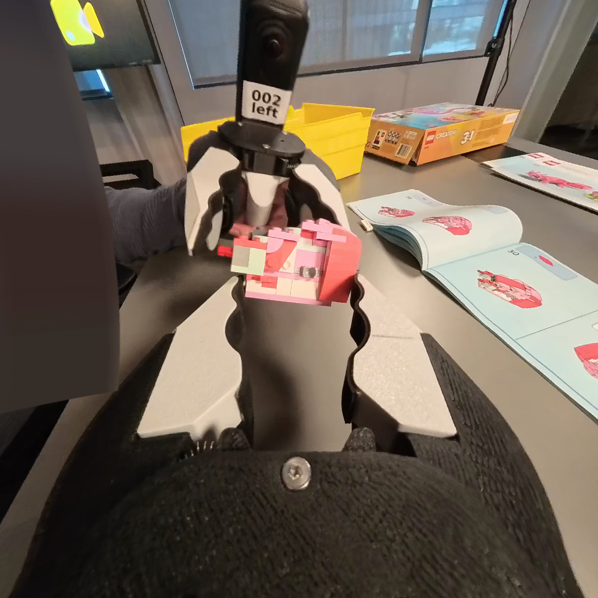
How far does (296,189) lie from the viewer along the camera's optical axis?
19.8 centimetres

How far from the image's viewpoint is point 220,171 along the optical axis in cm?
17.3

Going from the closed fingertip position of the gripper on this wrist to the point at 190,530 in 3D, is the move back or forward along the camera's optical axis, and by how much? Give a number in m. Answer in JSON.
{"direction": "back", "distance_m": 0.110}

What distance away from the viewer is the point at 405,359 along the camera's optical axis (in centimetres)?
8.0

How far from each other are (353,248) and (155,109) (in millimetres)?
3014

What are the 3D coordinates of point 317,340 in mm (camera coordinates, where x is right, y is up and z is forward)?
(16, -35, 213)

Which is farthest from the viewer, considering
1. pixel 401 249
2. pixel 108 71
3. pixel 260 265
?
pixel 108 71

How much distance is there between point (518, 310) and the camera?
21.6 cm

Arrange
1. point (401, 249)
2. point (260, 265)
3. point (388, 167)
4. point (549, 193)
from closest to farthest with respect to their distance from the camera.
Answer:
point (260, 265) → point (401, 249) → point (549, 193) → point (388, 167)

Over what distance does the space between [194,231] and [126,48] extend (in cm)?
162.7

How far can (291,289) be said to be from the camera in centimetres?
13.5

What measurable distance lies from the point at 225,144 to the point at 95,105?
10.388 ft

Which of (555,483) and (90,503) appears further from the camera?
(555,483)

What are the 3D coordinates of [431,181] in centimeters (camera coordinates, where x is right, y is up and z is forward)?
(23.4, 20.8, 44.2)

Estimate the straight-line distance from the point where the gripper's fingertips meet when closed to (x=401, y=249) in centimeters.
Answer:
19.7

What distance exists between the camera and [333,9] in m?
2.248

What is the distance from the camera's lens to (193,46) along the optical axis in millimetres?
2236

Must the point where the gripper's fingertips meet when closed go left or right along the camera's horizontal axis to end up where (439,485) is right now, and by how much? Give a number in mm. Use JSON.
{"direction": "right", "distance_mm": 27}

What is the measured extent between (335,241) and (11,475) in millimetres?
373

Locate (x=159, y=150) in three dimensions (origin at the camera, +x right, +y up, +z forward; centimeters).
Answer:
(-136.4, 144.6, 245.0)

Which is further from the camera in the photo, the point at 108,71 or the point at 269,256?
the point at 108,71

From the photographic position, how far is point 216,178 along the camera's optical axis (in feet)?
0.548

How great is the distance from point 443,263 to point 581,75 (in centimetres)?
402.4

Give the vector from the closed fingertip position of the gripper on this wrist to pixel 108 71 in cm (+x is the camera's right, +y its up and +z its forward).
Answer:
(-150.1, 178.3, 182.8)

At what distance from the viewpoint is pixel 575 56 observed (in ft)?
7.696

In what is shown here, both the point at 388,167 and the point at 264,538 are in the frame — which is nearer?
the point at 264,538

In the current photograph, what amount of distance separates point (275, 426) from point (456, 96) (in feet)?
12.702
